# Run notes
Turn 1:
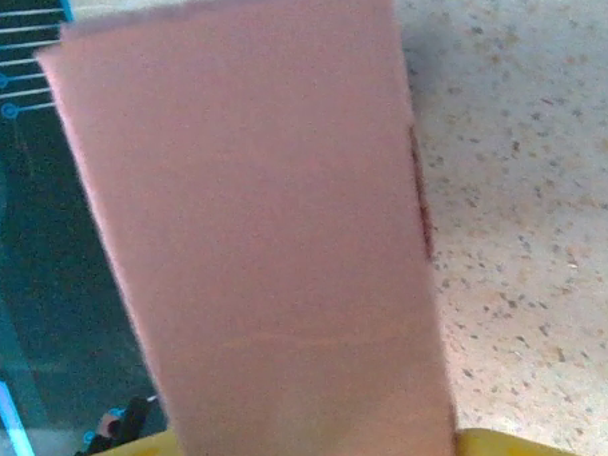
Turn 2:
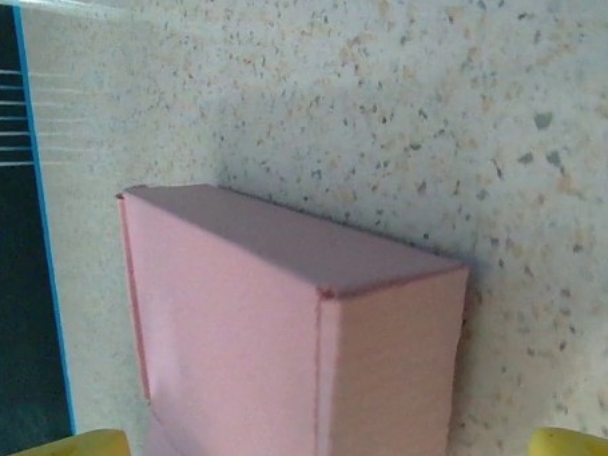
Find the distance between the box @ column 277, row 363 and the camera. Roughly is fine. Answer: approximately 13 cm
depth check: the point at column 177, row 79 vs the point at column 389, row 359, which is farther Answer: the point at column 177, row 79
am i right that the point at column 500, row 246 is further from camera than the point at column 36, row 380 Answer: no
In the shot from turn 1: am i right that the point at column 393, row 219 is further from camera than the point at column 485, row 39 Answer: no
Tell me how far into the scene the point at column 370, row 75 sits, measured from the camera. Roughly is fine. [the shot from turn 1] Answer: approximately 6 cm
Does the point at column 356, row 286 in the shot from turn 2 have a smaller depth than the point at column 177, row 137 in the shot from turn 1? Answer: no
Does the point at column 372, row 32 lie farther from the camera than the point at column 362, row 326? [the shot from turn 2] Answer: yes
